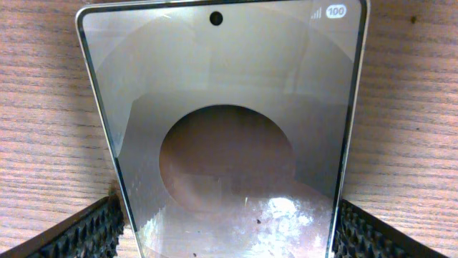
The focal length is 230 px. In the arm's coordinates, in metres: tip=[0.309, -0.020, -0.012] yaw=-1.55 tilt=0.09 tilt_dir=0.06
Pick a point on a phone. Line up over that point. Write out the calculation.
Phone: pixel (225, 76)
Where the gripper would land: (228, 211)
Offset right in the picture ≈ -0.001 m
Offset up in the picture ≈ 0.055 m
Picture right, in the arm's axes = (cos(yaw), sin(yaw)) = (cos(-1.55), sin(-1.55)) = (0.021, -1.000)
Picture up, in the arm's axes = (-sin(yaw), cos(yaw)) = (1.000, 0.021)
Move = offset right × picture right + offset up × picture up = -0.001 × (0.021, -1.000) + 0.055 × (1.000, 0.021) = (0.055, 0.002) m
New position = tip + move = (0.309, -0.020) + (0.055, 0.002) = (0.364, -0.018) m
Distance to move = √(0.055² + 0.002²) = 0.055 m
Already lined up (within 0.02 m)? 0.055 ≥ 0.02, so no
